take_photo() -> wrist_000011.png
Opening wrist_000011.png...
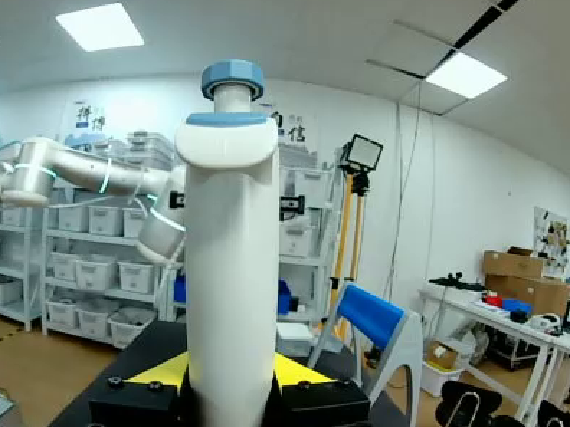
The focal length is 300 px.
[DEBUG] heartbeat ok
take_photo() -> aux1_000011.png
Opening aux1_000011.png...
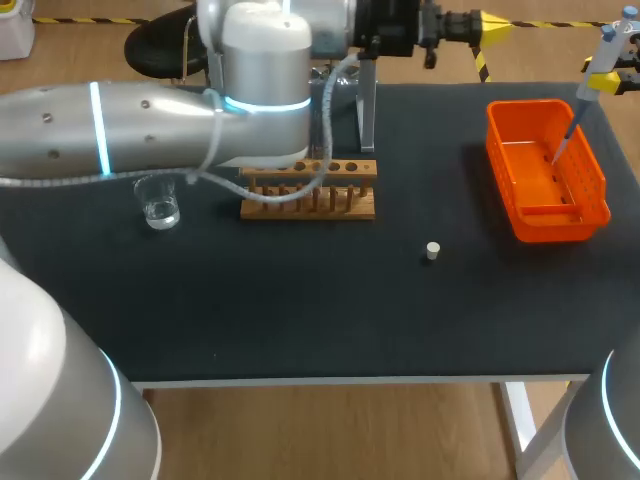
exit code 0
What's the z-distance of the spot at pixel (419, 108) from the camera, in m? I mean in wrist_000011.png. Relative to the camera, the spot at pixel (419, 108) sits at a depth of 2.97 metres.
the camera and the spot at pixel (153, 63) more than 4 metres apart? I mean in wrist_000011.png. no
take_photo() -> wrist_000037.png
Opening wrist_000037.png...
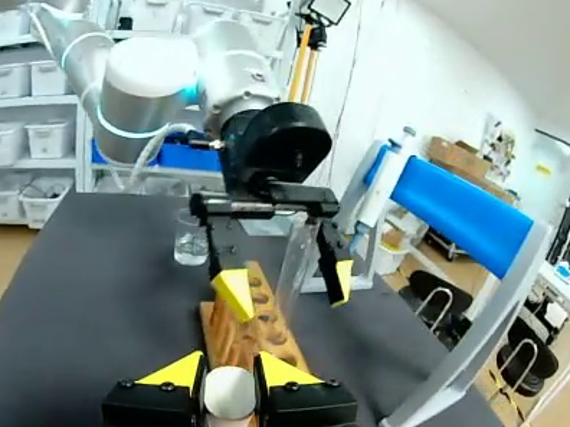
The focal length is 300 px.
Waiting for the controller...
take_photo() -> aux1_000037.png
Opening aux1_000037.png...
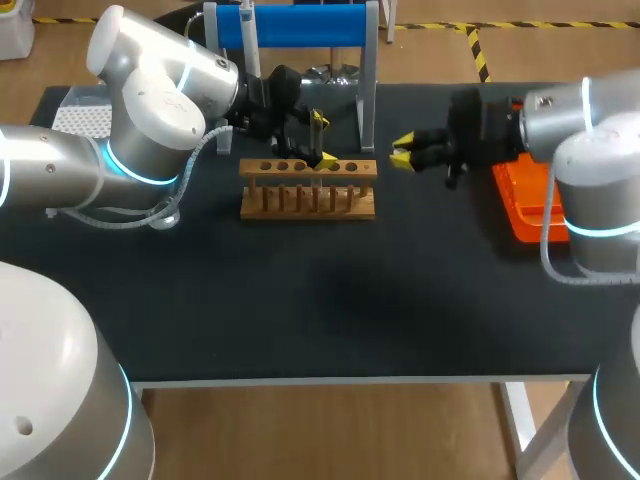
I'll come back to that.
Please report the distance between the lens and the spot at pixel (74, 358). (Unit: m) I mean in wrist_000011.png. In camera coordinates, the spot at pixel (74, 358) has a depth of 1.66 metres.
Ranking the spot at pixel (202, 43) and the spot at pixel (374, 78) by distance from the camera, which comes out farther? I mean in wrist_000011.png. Of the spot at pixel (202, 43) and the spot at pixel (374, 78), the camera is farther from the spot at pixel (374, 78).
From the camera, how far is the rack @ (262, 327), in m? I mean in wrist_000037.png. Looking through the camera, the rack @ (262, 327) is about 0.28 metres away.
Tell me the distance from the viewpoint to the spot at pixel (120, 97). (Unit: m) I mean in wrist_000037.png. The spot at pixel (120, 97) sits 0.28 metres from the camera.
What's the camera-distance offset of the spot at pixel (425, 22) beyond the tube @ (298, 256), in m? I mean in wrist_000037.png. From the viewpoint, the spot at pixel (425, 22) is farther than the tube @ (298, 256) by approximately 2.29 metres.
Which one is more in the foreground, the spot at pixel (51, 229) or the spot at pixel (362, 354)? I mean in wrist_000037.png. Between the spot at pixel (51, 229) and the spot at pixel (362, 354), the one more in the foreground is the spot at pixel (362, 354).
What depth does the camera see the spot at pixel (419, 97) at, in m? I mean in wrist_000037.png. From the lens, the spot at pixel (419, 97) is about 2.91 metres away.
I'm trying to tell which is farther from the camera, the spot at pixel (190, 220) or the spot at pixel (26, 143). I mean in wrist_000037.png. As for the spot at pixel (190, 220) and the spot at pixel (26, 143), the farther away is the spot at pixel (26, 143).
